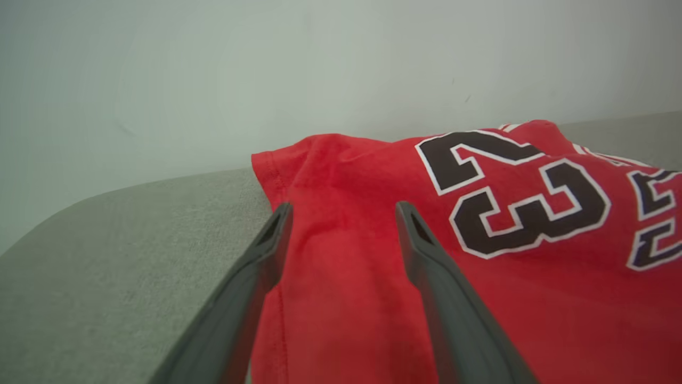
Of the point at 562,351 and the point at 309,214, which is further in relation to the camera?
the point at 309,214

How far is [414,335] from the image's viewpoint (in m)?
0.12

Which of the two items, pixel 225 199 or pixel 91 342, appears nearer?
pixel 91 342

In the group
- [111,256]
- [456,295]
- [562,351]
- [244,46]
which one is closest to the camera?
[456,295]

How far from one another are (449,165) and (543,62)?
0.43 m

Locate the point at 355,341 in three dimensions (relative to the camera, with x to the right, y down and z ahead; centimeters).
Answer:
(0.7, 6.4, 12.0)

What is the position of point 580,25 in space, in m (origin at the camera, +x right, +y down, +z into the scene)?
(0.389, -0.289, 0.392)

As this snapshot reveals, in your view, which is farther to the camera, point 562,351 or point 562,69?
point 562,69

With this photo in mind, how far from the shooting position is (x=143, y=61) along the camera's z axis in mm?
336

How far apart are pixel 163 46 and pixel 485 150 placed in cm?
40.7

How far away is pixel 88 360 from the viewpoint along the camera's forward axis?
0.13 m

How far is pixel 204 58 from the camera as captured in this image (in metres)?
0.35

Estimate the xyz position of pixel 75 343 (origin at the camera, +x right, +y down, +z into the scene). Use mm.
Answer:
(-150, 79, 137)

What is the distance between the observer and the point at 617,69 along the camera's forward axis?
0.44m

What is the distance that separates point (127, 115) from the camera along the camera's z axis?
1.211 feet

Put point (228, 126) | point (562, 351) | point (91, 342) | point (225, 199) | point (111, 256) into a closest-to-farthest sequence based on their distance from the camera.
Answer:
point (562, 351) → point (91, 342) → point (111, 256) → point (225, 199) → point (228, 126)

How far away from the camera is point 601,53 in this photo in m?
0.42

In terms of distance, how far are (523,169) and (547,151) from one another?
0.04 meters

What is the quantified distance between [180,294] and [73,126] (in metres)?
0.40

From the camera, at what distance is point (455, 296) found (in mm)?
66

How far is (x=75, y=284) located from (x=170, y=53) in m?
0.31

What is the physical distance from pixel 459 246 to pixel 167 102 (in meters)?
0.42

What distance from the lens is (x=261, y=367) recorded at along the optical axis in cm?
11.8
